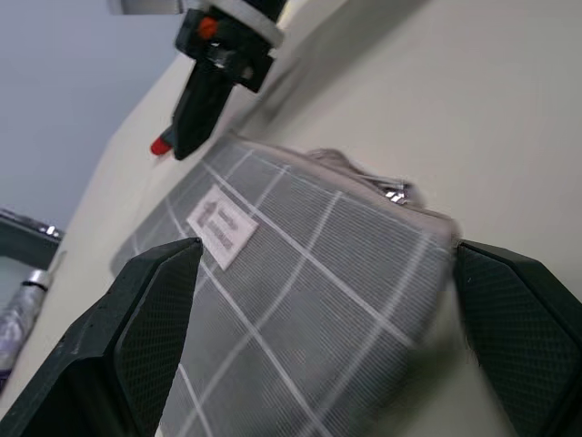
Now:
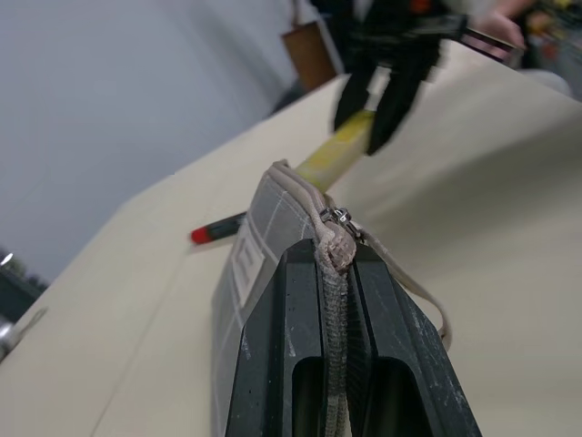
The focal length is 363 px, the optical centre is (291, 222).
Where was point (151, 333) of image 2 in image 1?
hidden
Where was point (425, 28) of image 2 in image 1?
out of view
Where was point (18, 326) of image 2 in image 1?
[49, 270]
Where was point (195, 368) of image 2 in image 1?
hidden
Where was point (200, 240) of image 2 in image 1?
[159, 151]
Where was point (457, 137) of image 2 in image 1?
out of view
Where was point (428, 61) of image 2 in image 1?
out of view
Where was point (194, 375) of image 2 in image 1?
hidden
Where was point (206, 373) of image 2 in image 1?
hidden
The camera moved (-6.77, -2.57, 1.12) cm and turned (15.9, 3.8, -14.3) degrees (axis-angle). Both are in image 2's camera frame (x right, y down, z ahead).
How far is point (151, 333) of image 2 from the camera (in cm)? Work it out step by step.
Match in image 1: hidden, so can't triangulate
Estimated depth ~ 31.6 cm
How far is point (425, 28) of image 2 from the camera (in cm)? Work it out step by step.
Match in image 1: out of view, so can't triangulate
Estimated depth ~ 21.0 cm
